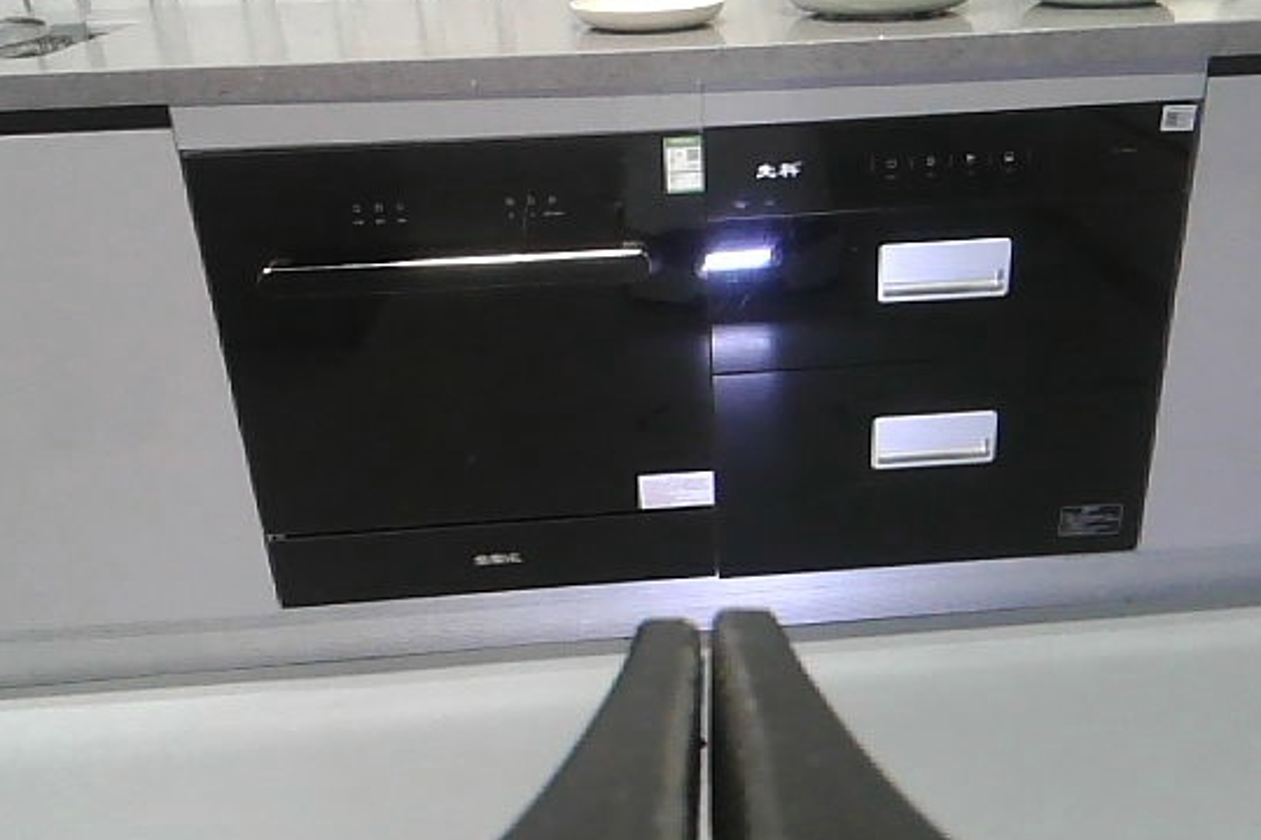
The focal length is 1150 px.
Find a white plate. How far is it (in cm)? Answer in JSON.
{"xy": [624, 8], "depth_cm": 148.1}
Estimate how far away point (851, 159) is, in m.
1.341
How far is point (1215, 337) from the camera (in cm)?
147.2
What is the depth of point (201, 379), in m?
1.383
